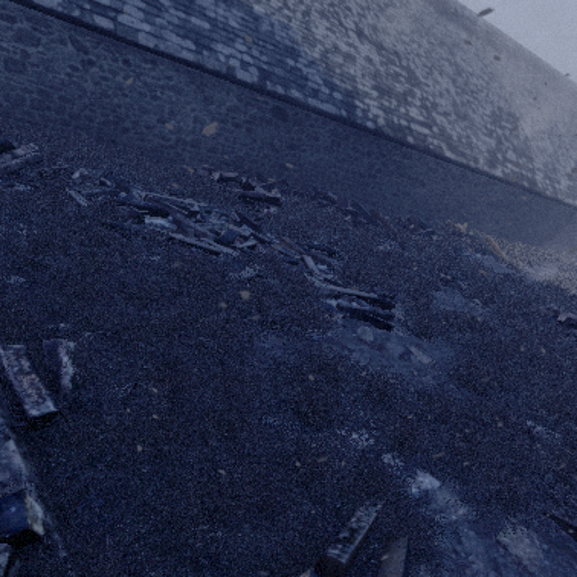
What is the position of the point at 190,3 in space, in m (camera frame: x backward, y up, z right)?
(-14.07, 7.33, -2.56)

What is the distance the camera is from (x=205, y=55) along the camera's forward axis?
45.0 ft

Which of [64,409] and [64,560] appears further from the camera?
[64,409]

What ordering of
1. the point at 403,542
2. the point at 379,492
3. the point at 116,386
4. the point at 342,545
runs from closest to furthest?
the point at 342,545, the point at 403,542, the point at 379,492, the point at 116,386

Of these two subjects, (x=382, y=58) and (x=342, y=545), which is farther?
(x=382, y=58)

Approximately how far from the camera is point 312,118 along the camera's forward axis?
52.6ft

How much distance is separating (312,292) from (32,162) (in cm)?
574

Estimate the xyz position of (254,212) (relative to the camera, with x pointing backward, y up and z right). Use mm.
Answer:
(-11958, 1710, -803)

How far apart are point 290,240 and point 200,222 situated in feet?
6.54

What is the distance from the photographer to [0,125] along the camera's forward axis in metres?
10.9

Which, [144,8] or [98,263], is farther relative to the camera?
[144,8]

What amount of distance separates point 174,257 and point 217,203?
4712 mm

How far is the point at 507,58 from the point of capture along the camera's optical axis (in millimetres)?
26592

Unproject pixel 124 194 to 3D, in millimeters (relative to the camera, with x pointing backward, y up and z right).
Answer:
(-10668, 1880, -3416)

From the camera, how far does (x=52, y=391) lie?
4.07 m

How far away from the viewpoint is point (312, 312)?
23.1ft

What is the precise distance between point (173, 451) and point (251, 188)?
1033 cm

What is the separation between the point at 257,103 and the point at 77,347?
39.4 feet

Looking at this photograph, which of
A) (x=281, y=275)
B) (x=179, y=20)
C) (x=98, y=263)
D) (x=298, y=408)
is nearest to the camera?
(x=298, y=408)

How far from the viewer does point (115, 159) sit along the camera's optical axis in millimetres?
12227

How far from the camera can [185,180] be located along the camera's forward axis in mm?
12158

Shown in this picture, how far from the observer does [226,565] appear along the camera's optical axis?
2.93 meters

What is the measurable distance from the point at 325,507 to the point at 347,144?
49.1 ft
